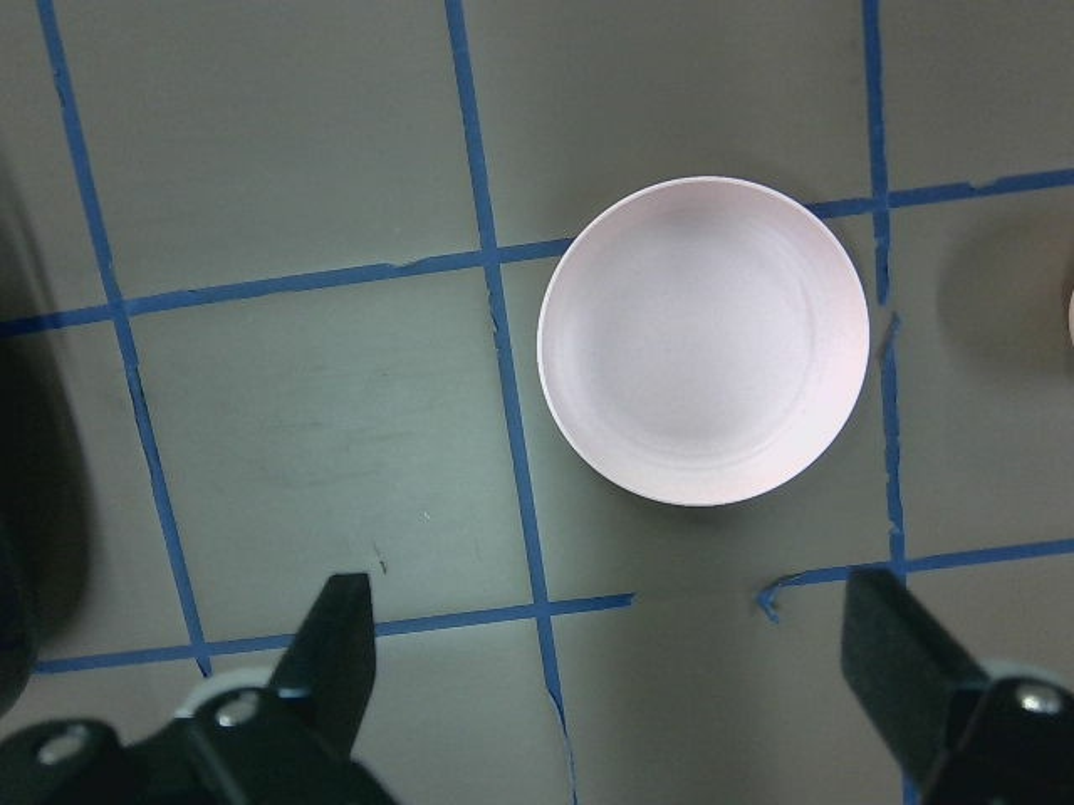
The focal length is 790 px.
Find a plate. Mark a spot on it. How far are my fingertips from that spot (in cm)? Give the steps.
Where the fingertips would meet: at (607, 589), depth: about 15.9 cm
Plate: at (707, 341), depth: about 48.8 cm
Ahead = object depth - fingertip depth = 48.8 - 15.9 = 32.9 cm
Right of the fingertips: about 8.6 cm
Down from the fingertips: about -7.5 cm
Total distance = sqrt(ahead^2 + right^2 + down^2) = sqrt(32.9^2 + 8.6^2 + (-7.5)^2) = 34.8 cm
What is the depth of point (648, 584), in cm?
52.4
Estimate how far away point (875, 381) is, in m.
0.49
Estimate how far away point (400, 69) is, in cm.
46.3
